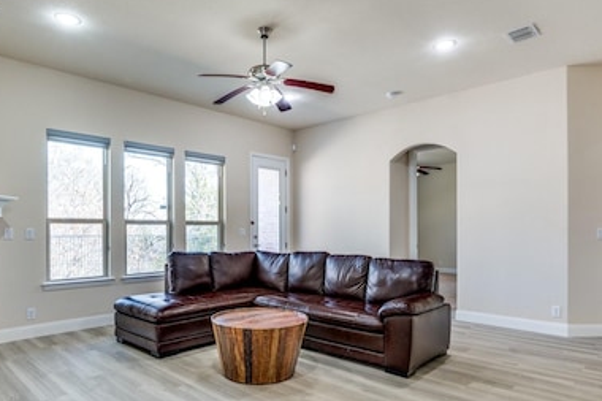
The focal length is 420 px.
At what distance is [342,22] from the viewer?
380 cm

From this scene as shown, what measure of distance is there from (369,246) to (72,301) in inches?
164

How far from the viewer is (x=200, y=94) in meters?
5.57

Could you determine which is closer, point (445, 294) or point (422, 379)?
point (422, 379)

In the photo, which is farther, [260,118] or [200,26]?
[260,118]

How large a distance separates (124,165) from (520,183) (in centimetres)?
490

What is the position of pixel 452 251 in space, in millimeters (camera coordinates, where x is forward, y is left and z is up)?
(10869, -3874, -1361)

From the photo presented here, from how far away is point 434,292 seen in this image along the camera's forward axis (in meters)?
4.07

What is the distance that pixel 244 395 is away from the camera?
290cm

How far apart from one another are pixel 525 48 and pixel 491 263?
2483 mm

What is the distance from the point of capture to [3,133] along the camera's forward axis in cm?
435

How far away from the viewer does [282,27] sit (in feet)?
12.6

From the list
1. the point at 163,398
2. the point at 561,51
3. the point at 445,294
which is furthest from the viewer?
the point at 445,294

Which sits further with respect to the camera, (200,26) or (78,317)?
(78,317)

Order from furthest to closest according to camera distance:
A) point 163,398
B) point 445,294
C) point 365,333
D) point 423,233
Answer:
point 423,233, point 445,294, point 365,333, point 163,398

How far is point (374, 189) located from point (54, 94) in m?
4.42

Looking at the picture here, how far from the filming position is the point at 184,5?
135 inches

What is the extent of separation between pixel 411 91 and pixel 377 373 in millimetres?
3698

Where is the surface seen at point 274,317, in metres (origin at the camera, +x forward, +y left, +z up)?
(3.53, 0.23, -1.03)

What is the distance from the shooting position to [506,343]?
4.42 m

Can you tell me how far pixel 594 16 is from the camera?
12.4 feet

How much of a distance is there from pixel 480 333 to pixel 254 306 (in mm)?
2647

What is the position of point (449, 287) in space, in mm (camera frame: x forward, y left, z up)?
(8408, -2961, -1792)
